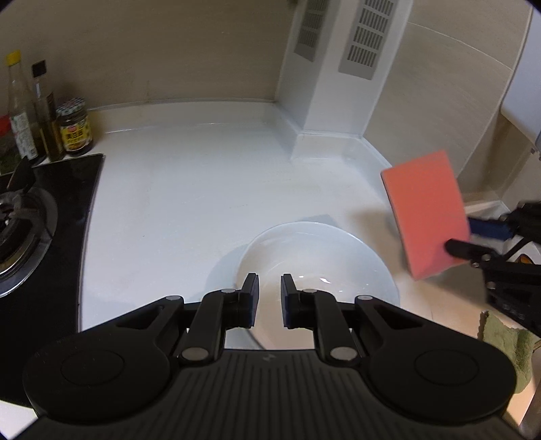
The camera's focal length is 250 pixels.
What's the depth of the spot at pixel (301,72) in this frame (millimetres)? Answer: In this image, the depth of the spot at pixel (301,72) is roughly 392 millimetres.
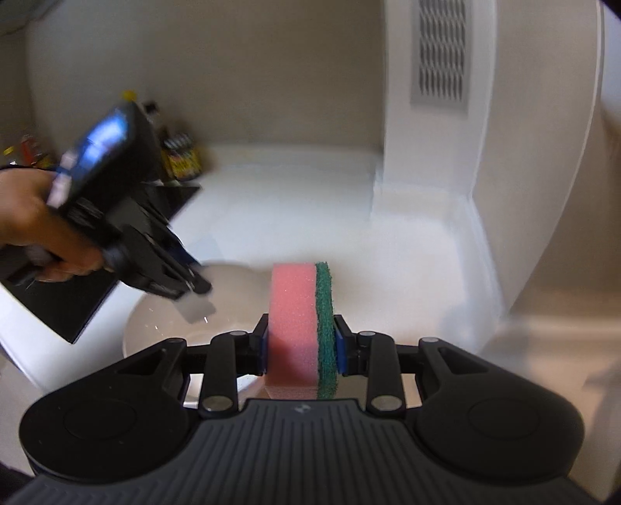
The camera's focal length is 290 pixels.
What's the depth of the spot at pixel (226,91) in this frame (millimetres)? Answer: In this image, the depth of the spot at pixel (226,91) is roughly 594 millimetres.
